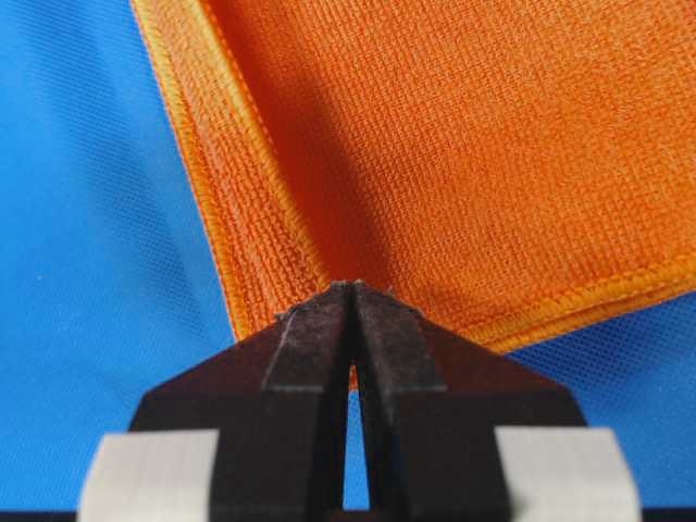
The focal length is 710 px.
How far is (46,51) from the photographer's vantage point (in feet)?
0.73

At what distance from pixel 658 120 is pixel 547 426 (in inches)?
4.52

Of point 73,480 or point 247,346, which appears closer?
point 73,480

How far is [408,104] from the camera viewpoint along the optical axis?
184 mm

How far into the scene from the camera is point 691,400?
6.89 inches

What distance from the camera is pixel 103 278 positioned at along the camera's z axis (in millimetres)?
219

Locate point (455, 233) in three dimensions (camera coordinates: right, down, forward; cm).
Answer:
(2.8, -1.0, 17.9)

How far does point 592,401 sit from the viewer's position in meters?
0.08

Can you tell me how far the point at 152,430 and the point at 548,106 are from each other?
0.432 ft

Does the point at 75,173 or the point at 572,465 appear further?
the point at 75,173

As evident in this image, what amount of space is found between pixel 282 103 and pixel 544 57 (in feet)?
0.22

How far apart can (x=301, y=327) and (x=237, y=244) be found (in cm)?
7.3

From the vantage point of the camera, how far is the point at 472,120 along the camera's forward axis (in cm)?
17.9

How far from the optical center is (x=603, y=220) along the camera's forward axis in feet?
0.57

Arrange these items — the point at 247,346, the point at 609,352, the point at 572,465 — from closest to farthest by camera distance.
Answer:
the point at 572,465, the point at 247,346, the point at 609,352

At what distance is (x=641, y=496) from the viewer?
0.08 meters

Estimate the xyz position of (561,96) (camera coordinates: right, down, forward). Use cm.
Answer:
(5.3, -4.3, 17.3)

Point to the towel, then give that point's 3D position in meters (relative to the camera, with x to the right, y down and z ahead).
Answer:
[468, 143], at (0.032, -0.033, 0.179)
